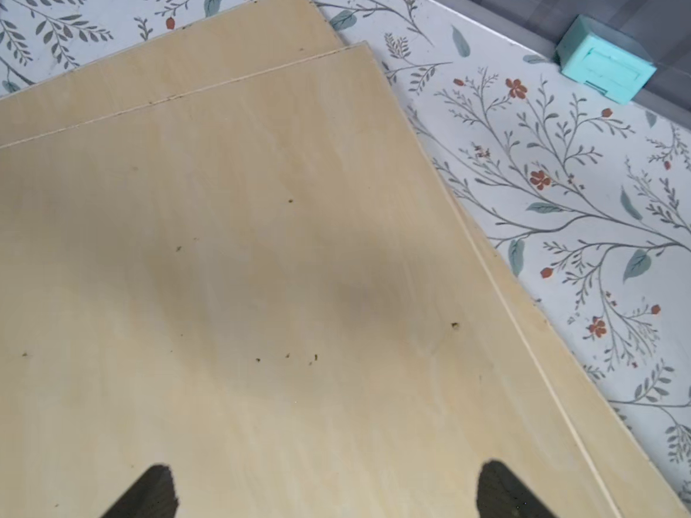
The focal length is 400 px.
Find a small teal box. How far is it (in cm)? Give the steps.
Location: (602, 58)
Edges: (562, 38), (646, 81)
Span in pixels = sqrt((646 - 562)**2 + (81 - 38)**2) = 94 px
Physical span ~ 7.0 cm
Depth = focal length * physical span / span in pixels = 400 * 7.0 / 94 = 29.8 cm
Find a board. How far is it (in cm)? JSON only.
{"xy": [271, 232], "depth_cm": 21.6}
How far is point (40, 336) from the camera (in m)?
0.200
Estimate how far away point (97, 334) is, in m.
0.198
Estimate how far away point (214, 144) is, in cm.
23.6
